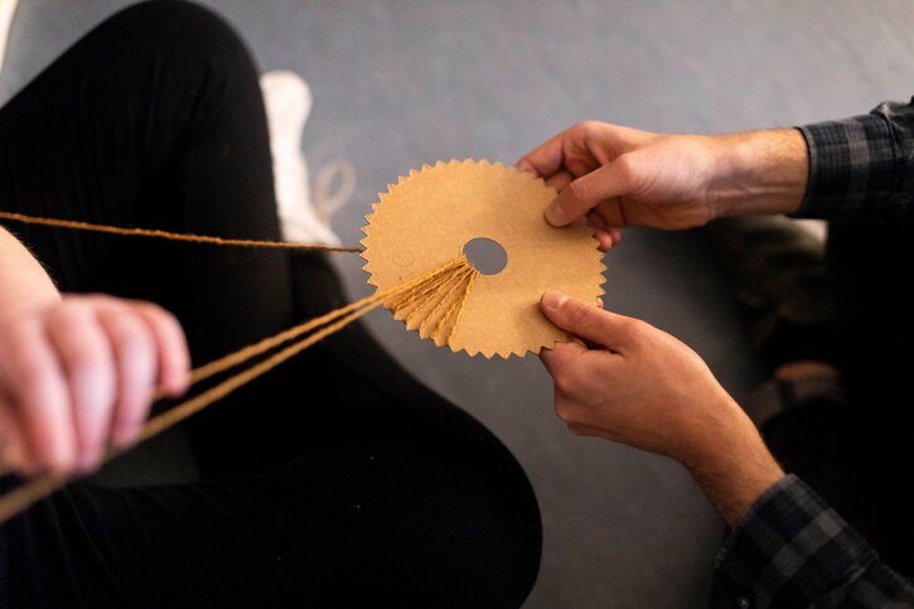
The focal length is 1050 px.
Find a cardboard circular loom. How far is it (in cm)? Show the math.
Location: (493, 216)
Edge pixels: (377, 203), (594, 301)
Size in pixels = √((594 - 377)² + (301 - 203)²) = 238 px
Actual size ≈ 18.5 cm
Distance from the camera = focal length × actual size / size in pixels = 1050 × 18.5 / 238 = 81.6 cm
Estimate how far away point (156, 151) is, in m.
0.886
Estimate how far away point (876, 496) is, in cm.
93.7
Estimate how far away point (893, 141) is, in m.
0.871
